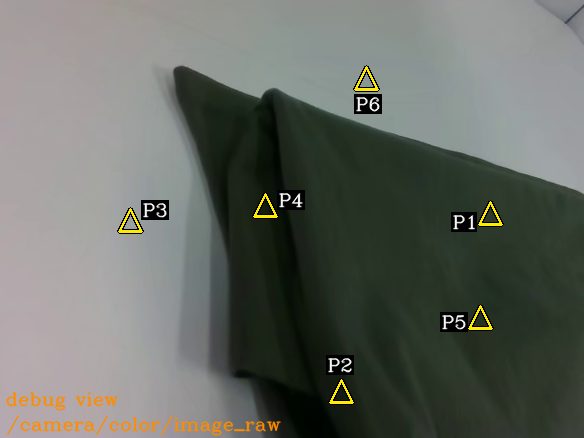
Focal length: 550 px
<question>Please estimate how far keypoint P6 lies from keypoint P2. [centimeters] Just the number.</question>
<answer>26.5</answer>
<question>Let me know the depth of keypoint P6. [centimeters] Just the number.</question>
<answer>41.6</answer>
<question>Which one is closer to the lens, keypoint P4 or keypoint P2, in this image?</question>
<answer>keypoint P2</answer>
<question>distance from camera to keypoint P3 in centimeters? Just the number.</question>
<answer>21.9</answer>
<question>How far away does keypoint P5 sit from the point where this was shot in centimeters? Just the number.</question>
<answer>30.9</answer>
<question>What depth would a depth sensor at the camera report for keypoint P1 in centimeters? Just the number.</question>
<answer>39.3</answer>
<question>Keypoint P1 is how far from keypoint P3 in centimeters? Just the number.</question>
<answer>26.8</answer>
